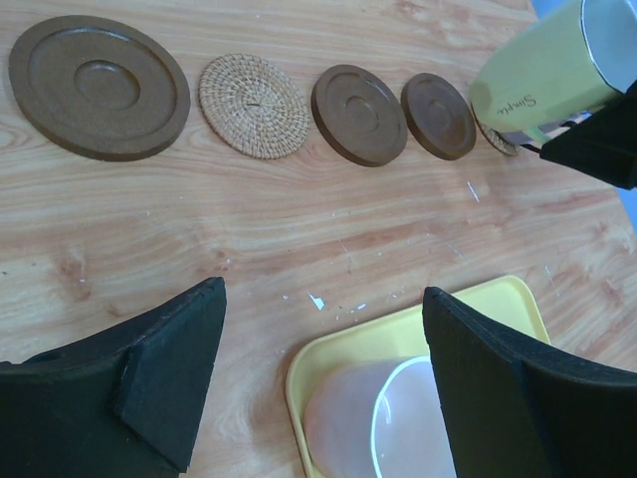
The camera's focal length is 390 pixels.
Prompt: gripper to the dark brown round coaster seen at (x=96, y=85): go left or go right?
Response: Left

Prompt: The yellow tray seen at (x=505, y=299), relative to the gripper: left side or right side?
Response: Right

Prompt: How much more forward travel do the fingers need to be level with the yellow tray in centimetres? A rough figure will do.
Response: Approximately 14 cm

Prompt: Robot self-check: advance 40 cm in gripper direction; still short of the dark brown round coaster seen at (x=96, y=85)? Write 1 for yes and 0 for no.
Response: 0

